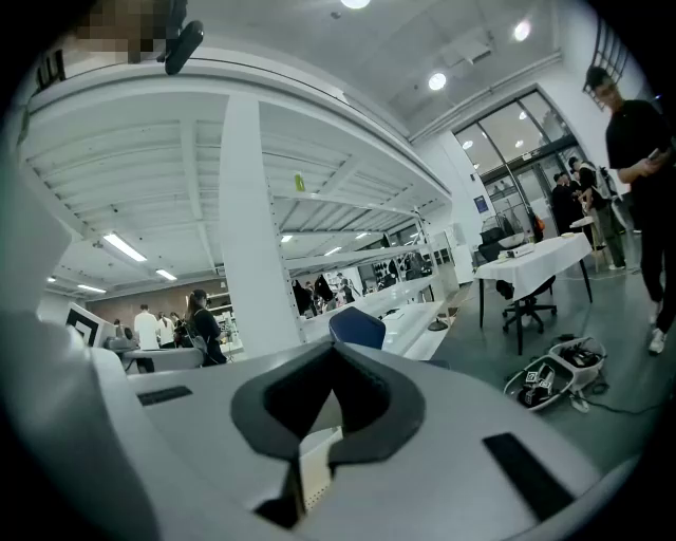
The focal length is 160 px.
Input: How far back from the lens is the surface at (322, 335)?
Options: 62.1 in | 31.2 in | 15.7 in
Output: 31.2 in
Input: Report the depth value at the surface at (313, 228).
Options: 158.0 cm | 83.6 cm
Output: 158.0 cm
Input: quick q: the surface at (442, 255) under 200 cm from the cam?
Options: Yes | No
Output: No
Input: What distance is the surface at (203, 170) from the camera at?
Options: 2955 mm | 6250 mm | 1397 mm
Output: 1397 mm
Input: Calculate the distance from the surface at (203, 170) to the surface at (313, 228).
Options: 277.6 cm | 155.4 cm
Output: 155.4 cm
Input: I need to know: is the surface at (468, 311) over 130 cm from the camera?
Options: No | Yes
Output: Yes
